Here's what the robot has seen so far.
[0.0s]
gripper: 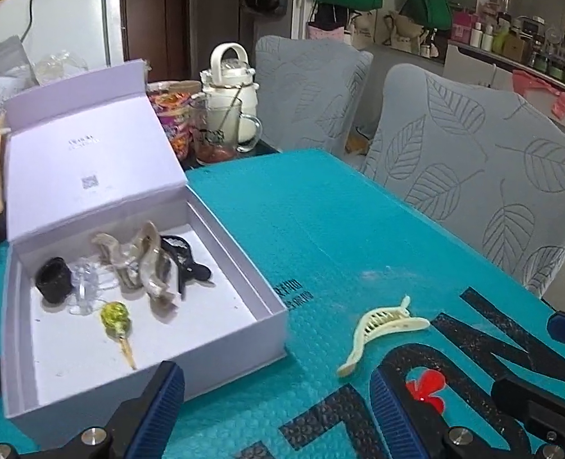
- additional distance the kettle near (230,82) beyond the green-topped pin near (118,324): 0.318 metres
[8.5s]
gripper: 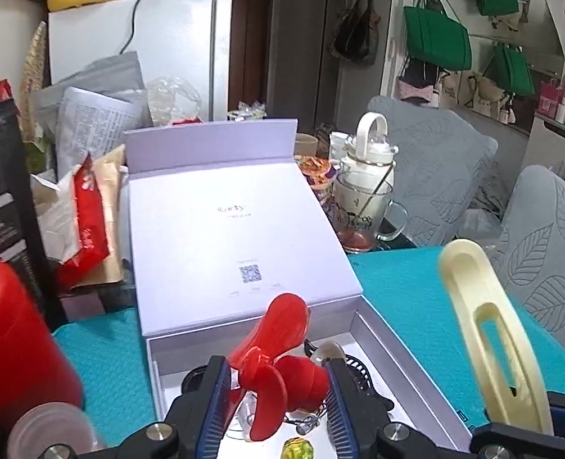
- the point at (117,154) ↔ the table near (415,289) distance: 0.427 metres
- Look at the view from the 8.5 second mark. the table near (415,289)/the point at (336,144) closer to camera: the table near (415,289)
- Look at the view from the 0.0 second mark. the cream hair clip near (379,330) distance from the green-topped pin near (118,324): 0.229 metres
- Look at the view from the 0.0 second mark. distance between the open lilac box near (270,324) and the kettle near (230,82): 0.487 metres
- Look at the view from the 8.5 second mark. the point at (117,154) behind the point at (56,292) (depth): 0.065 metres
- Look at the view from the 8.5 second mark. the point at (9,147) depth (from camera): 0.240 metres
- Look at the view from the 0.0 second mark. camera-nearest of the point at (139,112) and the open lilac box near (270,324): the open lilac box near (270,324)
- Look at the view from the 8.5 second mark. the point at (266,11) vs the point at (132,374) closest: the point at (132,374)
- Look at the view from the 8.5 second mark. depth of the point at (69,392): 0.236 metres
